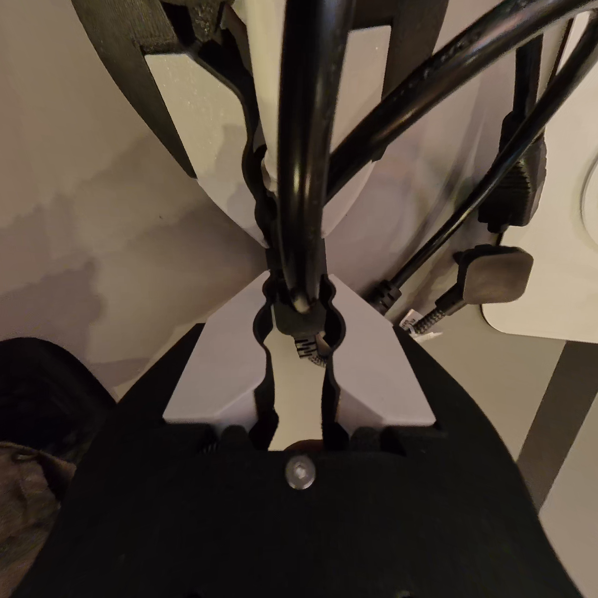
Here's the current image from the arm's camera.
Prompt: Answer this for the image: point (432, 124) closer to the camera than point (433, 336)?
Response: Yes.

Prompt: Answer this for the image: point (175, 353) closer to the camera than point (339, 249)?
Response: Yes.

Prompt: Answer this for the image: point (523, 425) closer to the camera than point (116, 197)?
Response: No.

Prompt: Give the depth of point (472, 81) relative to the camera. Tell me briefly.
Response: 15.6 centimetres from the camera.

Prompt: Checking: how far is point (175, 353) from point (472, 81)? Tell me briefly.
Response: Best guess: 22.6 centimetres.

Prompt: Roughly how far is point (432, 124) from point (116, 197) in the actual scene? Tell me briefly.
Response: 21.4 centimetres or so.

